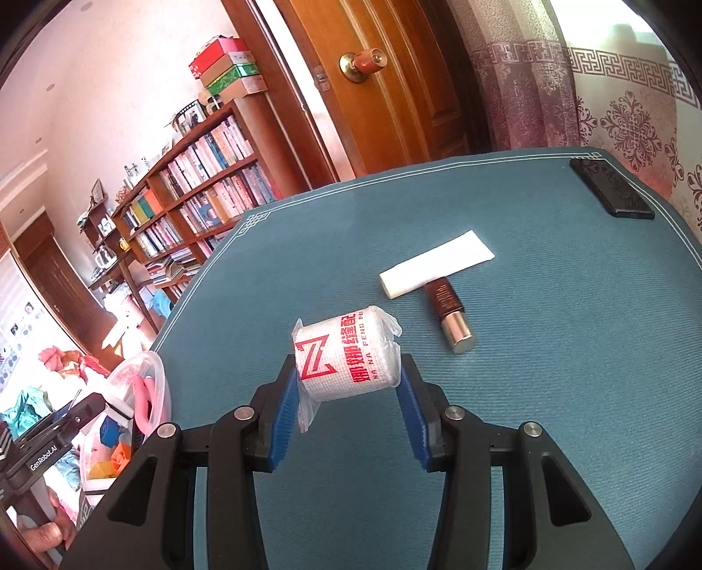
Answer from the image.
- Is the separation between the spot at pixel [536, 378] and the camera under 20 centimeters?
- Yes.
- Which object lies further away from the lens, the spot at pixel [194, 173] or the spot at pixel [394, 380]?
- The spot at pixel [194, 173].
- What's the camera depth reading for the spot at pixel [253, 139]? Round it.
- 90 centimeters.
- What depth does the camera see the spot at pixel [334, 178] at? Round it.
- 120 centimeters.
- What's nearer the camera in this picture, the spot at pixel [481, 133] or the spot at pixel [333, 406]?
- The spot at pixel [333, 406].
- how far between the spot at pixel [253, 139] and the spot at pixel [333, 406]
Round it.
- 106 centimeters.
